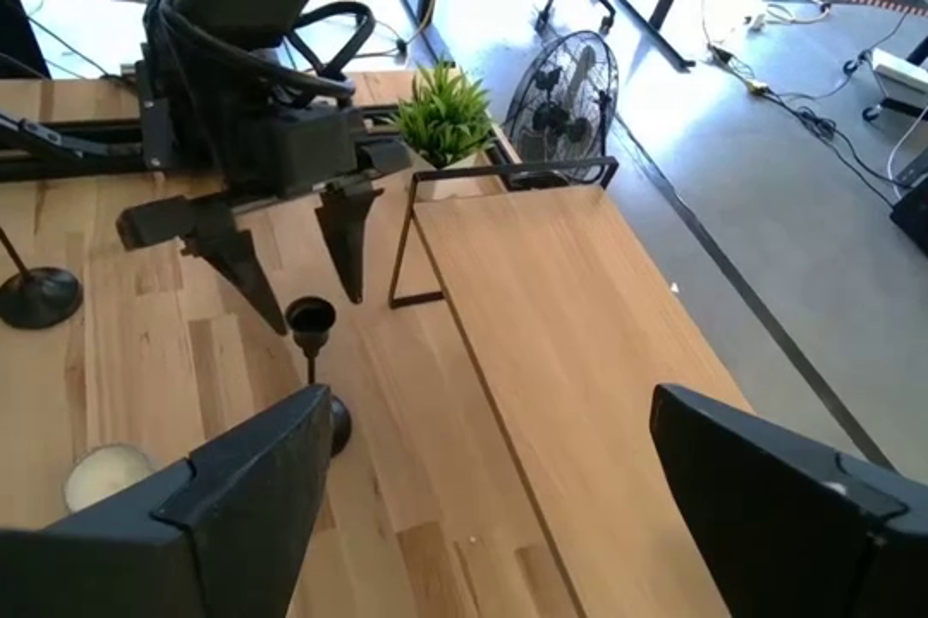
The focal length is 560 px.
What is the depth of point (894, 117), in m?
3.049
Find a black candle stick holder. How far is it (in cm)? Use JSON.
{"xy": [36, 299], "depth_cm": 50.0}
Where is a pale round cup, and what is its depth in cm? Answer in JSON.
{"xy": [117, 464], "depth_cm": 42.1}
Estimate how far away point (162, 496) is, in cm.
6.3
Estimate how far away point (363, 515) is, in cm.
46.3
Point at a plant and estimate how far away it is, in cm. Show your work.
Location: (442, 117)
Edge pixels: (423, 156), (466, 80)
Size in the image = sqrt((466 - 423)**2 + (156 - 80)**2) = 87 px
Actual size ~ 10.1 cm
Depth = focal length * actual size / size in the image = 560 * 10.1 / 87 = 65.0 cm
